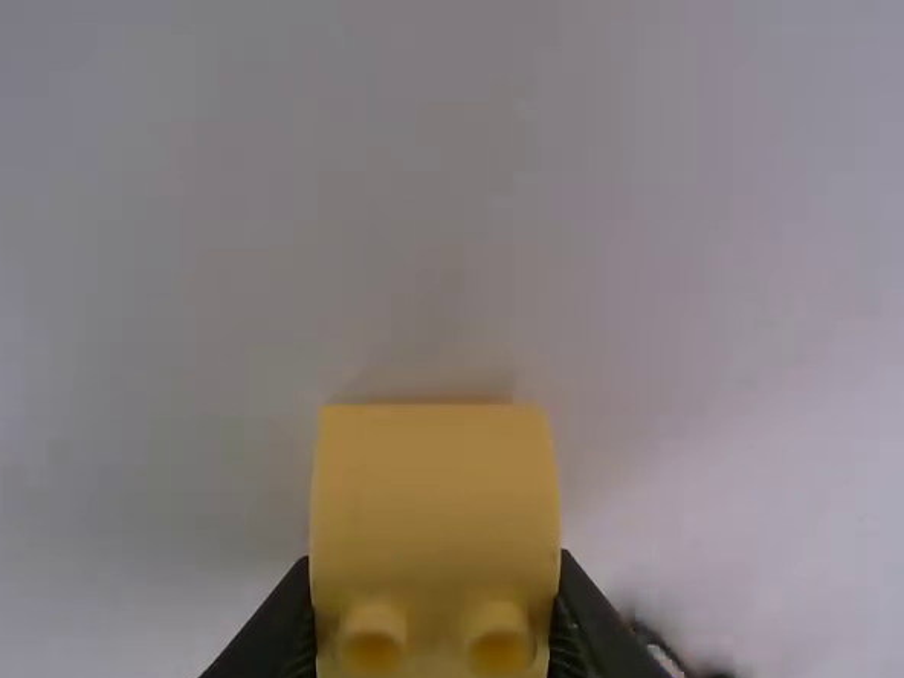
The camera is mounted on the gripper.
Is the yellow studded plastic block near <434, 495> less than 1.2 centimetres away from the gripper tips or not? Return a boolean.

false

